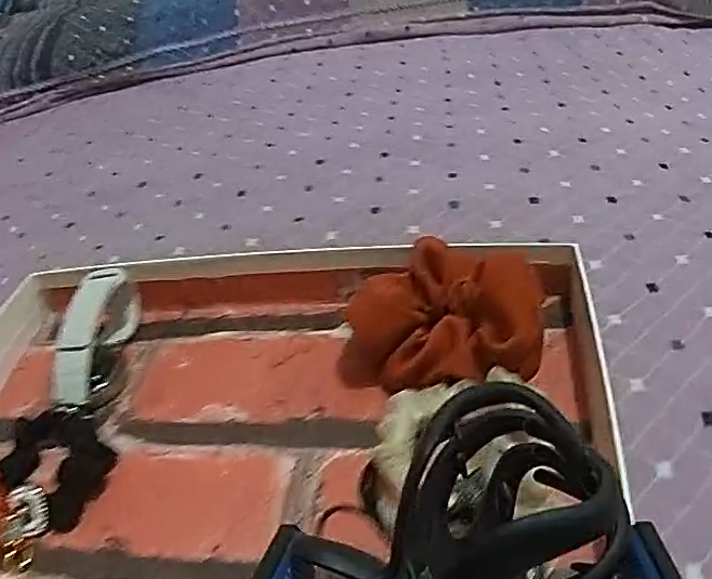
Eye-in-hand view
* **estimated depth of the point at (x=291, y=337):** 35 centimetres
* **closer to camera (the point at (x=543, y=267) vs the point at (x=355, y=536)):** the point at (x=355, y=536)
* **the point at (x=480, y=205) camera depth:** 44 centimetres
